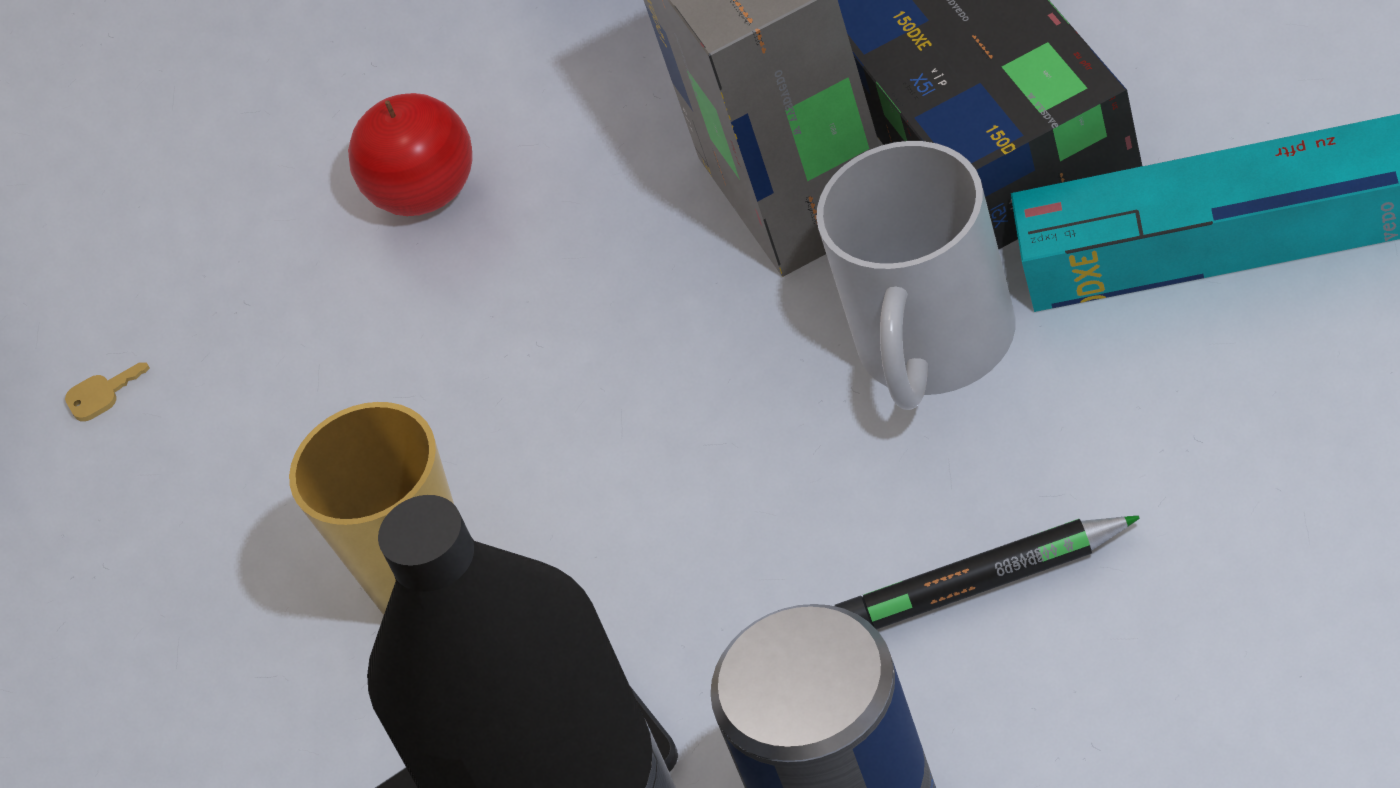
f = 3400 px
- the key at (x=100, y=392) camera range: 1.7 metres
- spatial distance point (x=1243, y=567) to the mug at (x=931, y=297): 0.2 metres
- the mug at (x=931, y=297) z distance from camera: 1.5 metres
